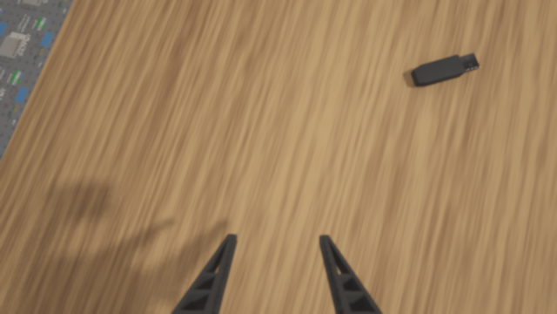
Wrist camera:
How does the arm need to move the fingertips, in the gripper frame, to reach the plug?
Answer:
12.2 centimeters right; 6.8 centimeters up; 11.0 centimeters forward
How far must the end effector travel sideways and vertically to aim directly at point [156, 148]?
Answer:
10.5 centimeters left; 0.5 centimeters up
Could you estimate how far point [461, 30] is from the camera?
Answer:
approx. 20.8 centimeters
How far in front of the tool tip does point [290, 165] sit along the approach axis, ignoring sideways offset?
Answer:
approx. 10.2 centimeters
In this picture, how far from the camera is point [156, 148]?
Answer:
approx. 22.7 centimeters
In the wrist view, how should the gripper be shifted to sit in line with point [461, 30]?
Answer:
14.3 centimeters right; 9.8 centimeters up
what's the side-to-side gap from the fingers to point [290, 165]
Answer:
0.9 centimeters right
